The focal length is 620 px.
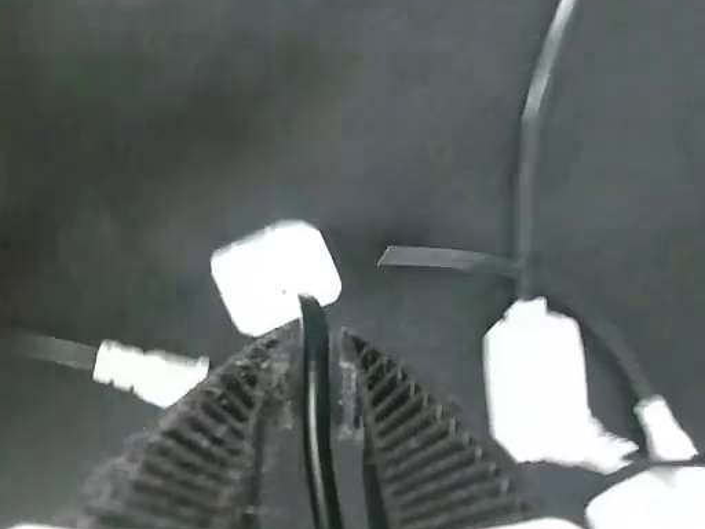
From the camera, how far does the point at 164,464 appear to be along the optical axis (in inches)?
3.63

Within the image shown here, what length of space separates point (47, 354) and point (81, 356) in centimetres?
1.2

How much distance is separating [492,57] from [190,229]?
117mm

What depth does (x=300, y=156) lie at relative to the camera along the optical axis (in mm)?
212

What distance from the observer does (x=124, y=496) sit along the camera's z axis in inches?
3.42

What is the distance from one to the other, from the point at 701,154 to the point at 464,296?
0.322 ft

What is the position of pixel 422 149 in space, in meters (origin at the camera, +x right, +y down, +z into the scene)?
(0.024, -0.040, 0.213)

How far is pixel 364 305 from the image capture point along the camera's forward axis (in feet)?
0.75

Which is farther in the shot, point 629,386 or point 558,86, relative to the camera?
point 629,386

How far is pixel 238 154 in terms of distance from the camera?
0.21 m

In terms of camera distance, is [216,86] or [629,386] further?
[629,386]

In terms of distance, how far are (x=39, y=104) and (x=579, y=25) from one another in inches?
6.94

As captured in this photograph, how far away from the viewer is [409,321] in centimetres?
23.1

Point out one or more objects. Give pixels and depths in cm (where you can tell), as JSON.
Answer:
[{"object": "white block", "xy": [274, 277], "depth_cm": 22.1}, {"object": "black cord", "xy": [318, 409]}]

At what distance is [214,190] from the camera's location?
0.702 feet

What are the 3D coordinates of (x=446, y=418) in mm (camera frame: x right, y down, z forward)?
(16, 26, 104)

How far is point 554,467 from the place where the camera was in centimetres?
25.4
